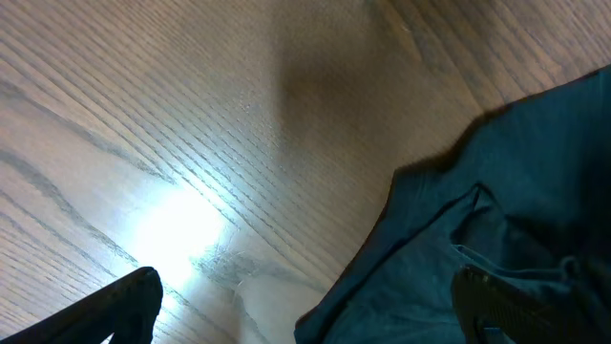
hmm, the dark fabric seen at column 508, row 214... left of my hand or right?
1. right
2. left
1.

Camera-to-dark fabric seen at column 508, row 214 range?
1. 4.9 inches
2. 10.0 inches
2.

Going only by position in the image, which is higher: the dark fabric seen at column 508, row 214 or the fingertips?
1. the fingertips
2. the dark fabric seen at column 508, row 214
2.

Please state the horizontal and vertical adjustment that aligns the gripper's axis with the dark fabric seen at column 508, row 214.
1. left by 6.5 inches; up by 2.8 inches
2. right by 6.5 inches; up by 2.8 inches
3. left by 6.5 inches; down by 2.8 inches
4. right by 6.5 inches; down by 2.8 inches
4.

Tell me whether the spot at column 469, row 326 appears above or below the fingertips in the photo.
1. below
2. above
1.

